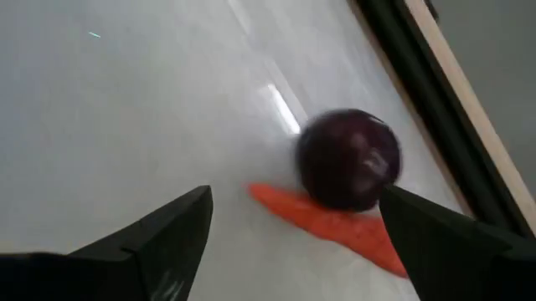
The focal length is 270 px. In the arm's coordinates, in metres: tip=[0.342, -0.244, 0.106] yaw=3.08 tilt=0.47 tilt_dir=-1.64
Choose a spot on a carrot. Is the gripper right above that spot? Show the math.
Carrot: at (335, 224)
Spot straight below the gripper: (284, 192)
Offset right in the image ~ 0.038 m
Offset up in the image ~ -0.024 m
Image right, in the arm's axes = (cos(yaw), sin(yaw)) = (cos(3.08), sin(3.08)) = (-0.998, 0.062)
Image up, in the arm's axes = (-sin(yaw), cos(yaw)) = (-0.062, -0.998)
Move = offset right * image right + offset up * image up = 0.038 * (-0.998, 0.062) + (-0.024) * (-0.062, -0.998) = (-0.036, 0.026) m
New position = tip + move = (0.342, -0.244) + (-0.036, 0.026) = (0.306, -0.218) m
Length of the move = sqrt((-0.036)**2 + 0.026**2) = 0.044 m
Lined up (within 0.02 m)? 0.044 >= 0.02, so no
